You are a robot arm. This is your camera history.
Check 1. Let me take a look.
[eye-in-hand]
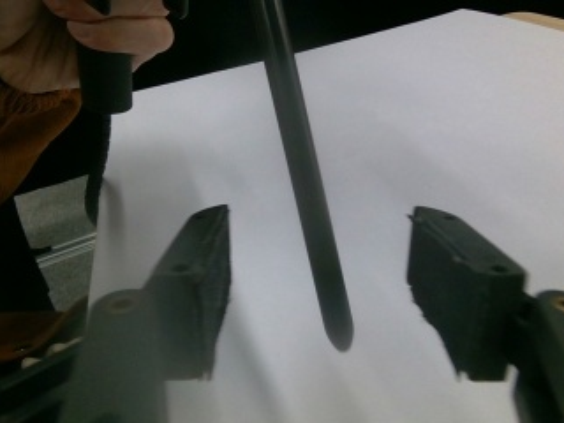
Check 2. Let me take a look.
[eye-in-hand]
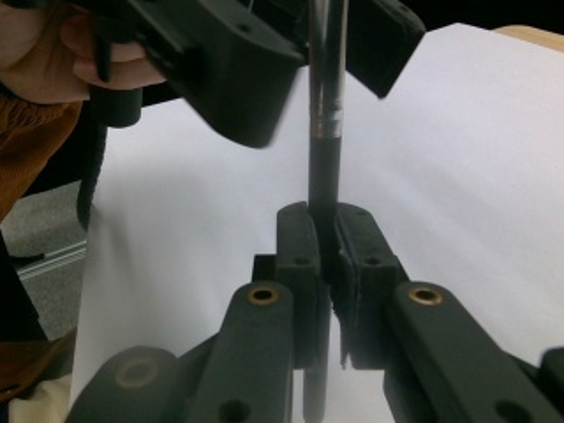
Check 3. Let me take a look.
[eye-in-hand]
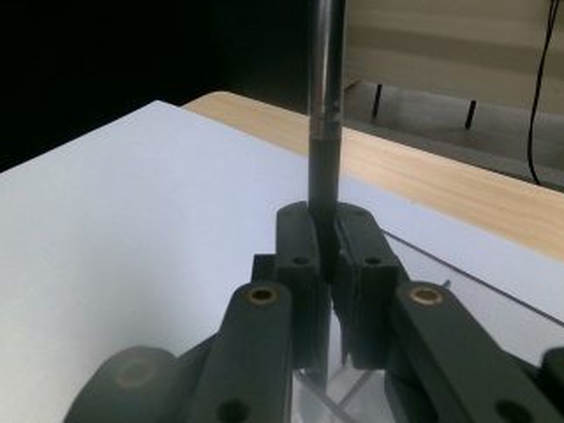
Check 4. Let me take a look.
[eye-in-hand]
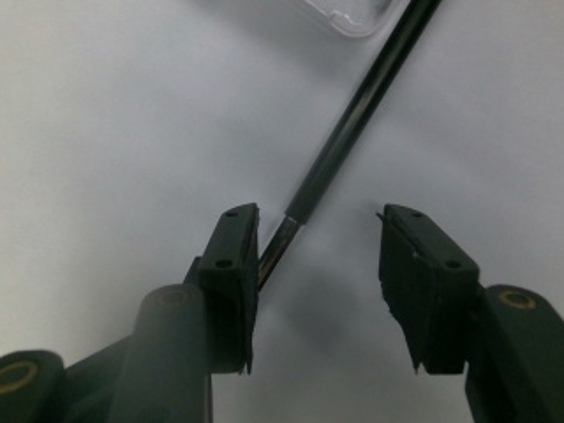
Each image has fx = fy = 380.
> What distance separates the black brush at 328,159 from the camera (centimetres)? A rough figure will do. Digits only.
11
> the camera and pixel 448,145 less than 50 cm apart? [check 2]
yes
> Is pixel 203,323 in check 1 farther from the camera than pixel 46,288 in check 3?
no
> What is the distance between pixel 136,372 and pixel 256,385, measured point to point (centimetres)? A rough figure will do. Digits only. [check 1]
13
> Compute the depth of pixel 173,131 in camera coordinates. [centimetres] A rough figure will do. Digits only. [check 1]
37
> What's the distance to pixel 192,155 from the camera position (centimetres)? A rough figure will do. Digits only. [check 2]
36
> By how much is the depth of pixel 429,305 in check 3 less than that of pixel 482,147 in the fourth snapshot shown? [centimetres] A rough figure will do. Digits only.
4
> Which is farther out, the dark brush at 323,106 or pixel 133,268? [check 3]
pixel 133,268
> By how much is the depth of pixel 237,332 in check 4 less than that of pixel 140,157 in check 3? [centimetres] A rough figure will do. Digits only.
34
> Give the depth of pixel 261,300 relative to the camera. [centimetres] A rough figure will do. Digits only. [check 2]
7
